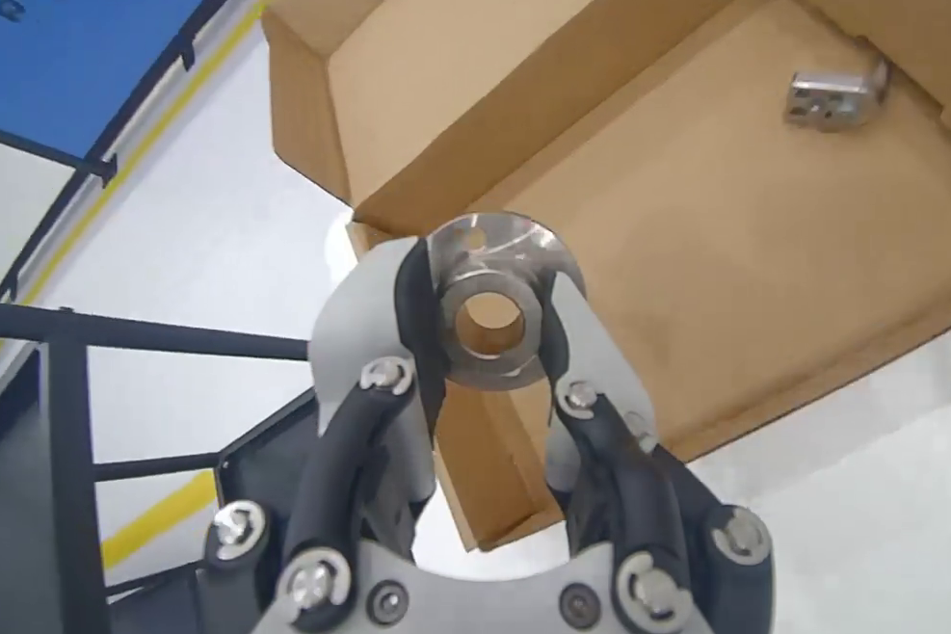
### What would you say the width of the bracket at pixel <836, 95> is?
2.9 centimetres

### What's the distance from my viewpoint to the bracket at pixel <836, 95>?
21.9 centimetres

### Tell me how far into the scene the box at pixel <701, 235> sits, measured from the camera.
24.5 centimetres

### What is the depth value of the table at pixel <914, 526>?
18.1 centimetres

